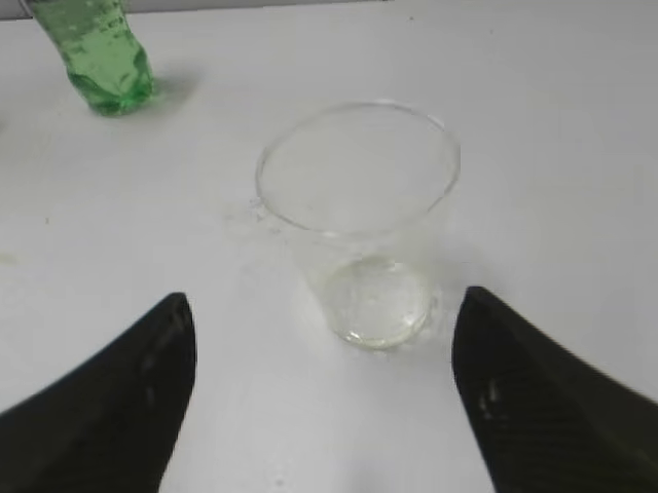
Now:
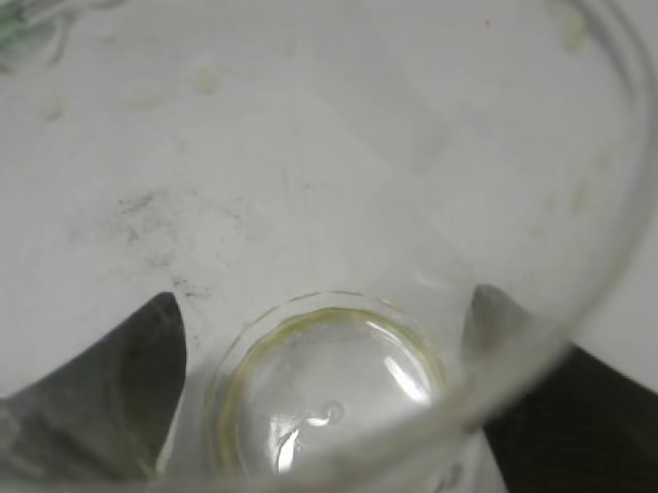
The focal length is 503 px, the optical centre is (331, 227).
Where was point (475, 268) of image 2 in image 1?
[442, 235]
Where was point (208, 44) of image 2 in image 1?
[290, 108]
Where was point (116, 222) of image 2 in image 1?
[249, 211]
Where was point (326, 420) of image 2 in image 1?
[364, 301]
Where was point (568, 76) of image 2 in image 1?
[506, 132]
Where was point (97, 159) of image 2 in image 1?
[232, 178]
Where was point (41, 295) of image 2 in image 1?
[215, 247]
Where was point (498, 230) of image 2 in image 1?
[456, 216]
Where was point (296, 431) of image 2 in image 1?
[350, 305]
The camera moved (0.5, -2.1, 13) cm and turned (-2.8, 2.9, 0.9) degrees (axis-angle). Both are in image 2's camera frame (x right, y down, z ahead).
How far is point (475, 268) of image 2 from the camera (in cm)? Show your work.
In image 1: (442, 235)
Lens distortion: small
With the camera's turn undone = (442, 235) rotated by (2.8, -2.9, -0.9) degrees = (416, 209)
Shift in x = 416 − 475 = -59 px
Pixels from centre = 416 − 331 = 85 px
Depth = (focal length × move right − pixels from centre × move ahead) ÷ shift = (503 × 0.5 − 85 × 13) ÷ (-59) = (251.5 − 1105) ÷ (-59) = -853.5 ÷ (-59) = 14.5 cm
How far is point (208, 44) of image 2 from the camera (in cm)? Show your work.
In image 1: (290, 108)
Lens distortion: small
With the camera's turn undone = (290, 108) rotated by (2.8, -2.9, -0.9) degrees = (261, 82)
Shift in x = 261 − 208 = 53 px
Pixels from centre = 261 − 331 = -70 px
Depth = (focal length × move right − pixels from centre × move ahead) ÷ shift = (503 × 0.5 − (-70) × 13) ÷ 53 = (251.5 − (-910)) ÷ 53 = 1161.5 ÷ 53 = 21.9 cm
